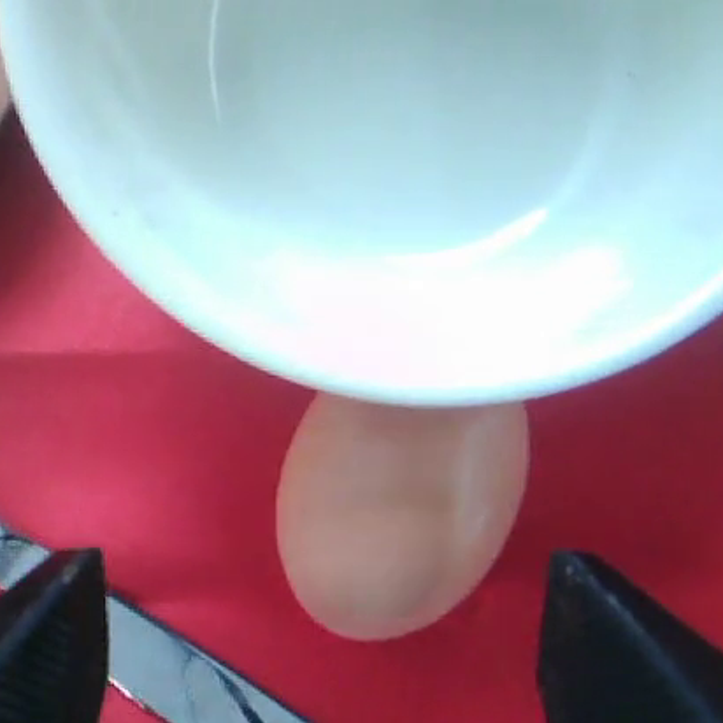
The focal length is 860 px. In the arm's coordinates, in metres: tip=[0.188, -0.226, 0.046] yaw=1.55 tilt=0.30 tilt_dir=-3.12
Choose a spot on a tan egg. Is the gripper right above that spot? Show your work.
Tan egg: pixel (400, 499)
Where the gripper would land: (333, 559)
Offset right in the image ≈ 0.011 m
Offset up in the image ≈ 0.011 m
Image right, in the arm's axes = (cos(yaw), sin(yaw)) = (cos(1.55), sin(1.55)) = (0.021, 1.000)
Image up, in the arm's axes = (-sin(yaw), cos(yaw)) = (-1.000, 0.021)
Move = offset right × image right + offset up × image up = 0.011 × (0.021, 1.000) + 0.011 × (-1.000, 0.021) = (-0.011, 0.011) m
Target = tip + move = (0.188, -0.226) + (-0.011, 0.011) = (0.177, -0.215) m
Length of the move = √((-0.011)² + 0.011²) = 0.016 m
Lined up (within 0.02 m)? 0.016 < 0.02, so yes
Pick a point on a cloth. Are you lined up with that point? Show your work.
Cloth: pixel (720, 469)
Where the gripper would land: (333, 559)
Offset right in the image ≈ 0.077 m
Offset up in the image ≈ 0.012 m
Image right, in the arm's axes = (cos(yaw), sin(yaw)) = (cos(1.55), sin(1.55)) = (0.021, 1.000)
Image up, in the arm's axes = (-sin(yaw), cos(yaw)) = (-1.000, 0.021)
Move = offset right × image right + offset up × image up = 0.077 × (0.021, 1.000) + 0.012 × (-1.000, 0.021) = (-0.010, 0.077) m
Target = tip + move = (0.188, -0.226) + (-0.010, 0.077) = (0.178, -0.149) m
Length of the move = √((-0.010)² + 0.077²) = 0.078 m
Lined up (within 0.02 m)? 0.078 ≥ 0.02, so no
